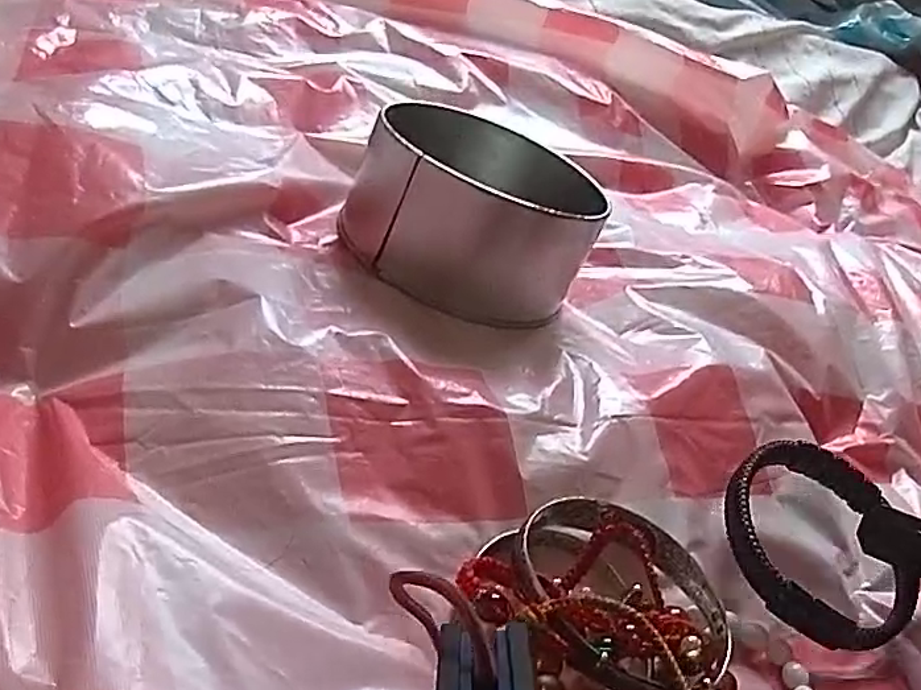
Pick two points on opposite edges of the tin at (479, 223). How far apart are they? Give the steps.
True span ~ 9.0 cm
Opposite edges: (362, 165), (577, 272)
Apparent span = sqrt((577 - 362)**2 + (272 - 165)**2) = 240 px
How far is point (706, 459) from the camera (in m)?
0.285
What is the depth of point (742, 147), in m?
0.620
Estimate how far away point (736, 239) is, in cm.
46.1
